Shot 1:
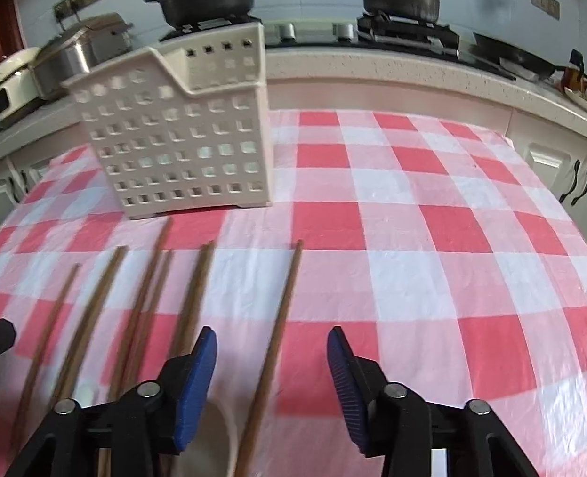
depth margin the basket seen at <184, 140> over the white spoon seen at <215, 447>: 0.09 meters
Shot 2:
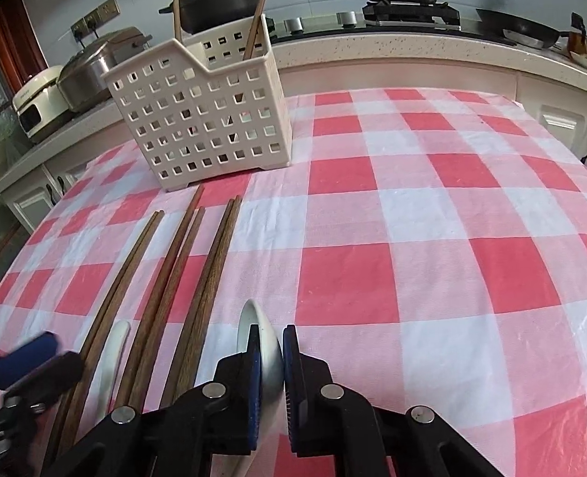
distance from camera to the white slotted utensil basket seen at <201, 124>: 0.24 meters
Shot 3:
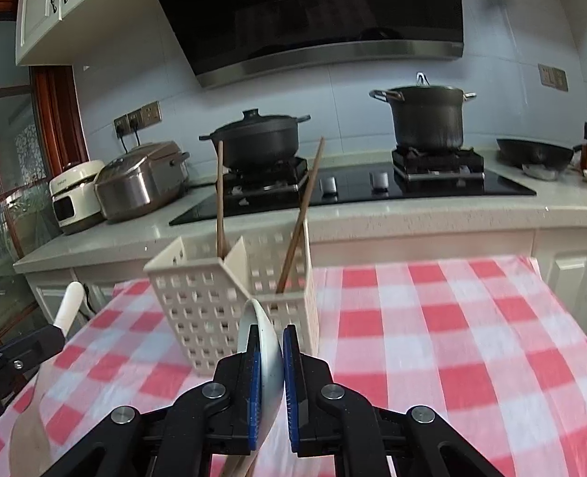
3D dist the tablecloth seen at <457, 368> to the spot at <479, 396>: 0.04 meters
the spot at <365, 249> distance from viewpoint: 0.48 meters
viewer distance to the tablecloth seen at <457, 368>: 0.25 meters
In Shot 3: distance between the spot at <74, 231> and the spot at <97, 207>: 0.14 meters
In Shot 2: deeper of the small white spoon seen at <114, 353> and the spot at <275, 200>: the spot at <275, 200>
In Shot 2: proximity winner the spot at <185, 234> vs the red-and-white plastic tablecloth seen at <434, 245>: the red-and-white plastic tablecloth seen at <434, 245>
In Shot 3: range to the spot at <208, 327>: 0.27 meters
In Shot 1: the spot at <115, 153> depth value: 0.20 meters
